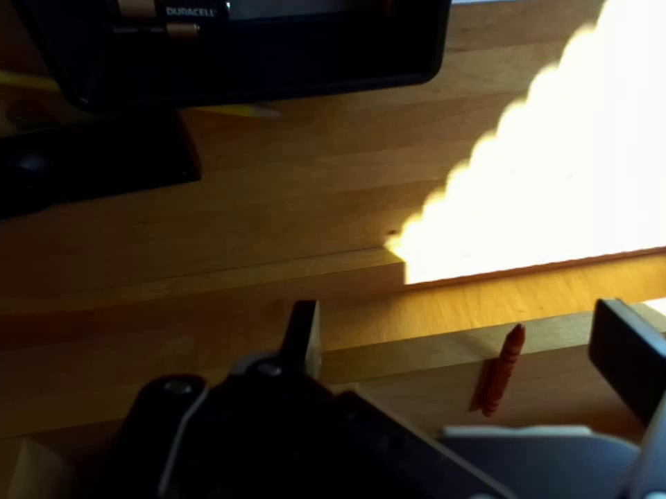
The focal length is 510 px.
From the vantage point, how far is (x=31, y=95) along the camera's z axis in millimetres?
280

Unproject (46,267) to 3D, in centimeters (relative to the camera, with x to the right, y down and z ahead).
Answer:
(-20.6, 1.3, 38.0)

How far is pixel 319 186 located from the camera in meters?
0.350

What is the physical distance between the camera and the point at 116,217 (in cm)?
35.2

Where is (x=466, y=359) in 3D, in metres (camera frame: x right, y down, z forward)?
(0.061, 0.050, 0.228)

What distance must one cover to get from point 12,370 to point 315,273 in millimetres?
249

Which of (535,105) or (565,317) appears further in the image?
(535,105)

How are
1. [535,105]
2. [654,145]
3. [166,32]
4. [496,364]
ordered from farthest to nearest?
[654,145] > [535,105] > [166,32] > [496,364]

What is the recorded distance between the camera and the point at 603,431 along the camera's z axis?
1.027 feet

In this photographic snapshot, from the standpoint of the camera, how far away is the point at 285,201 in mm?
357

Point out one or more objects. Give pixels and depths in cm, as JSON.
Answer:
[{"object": "yellow pencil", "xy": [3, 78], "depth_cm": 26.9}, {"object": "red crayon", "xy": [500, 370], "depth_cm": 22.6}]

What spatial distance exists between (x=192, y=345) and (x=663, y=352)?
35.4 cm

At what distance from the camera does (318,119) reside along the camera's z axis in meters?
0.309

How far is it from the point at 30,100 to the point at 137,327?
199 millimetres

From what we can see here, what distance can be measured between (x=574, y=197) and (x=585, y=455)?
33.9 centimetres

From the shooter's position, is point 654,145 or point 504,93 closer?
point 504,93

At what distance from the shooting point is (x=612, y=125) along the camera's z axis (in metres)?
0.334

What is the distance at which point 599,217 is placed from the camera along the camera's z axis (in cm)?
40.4
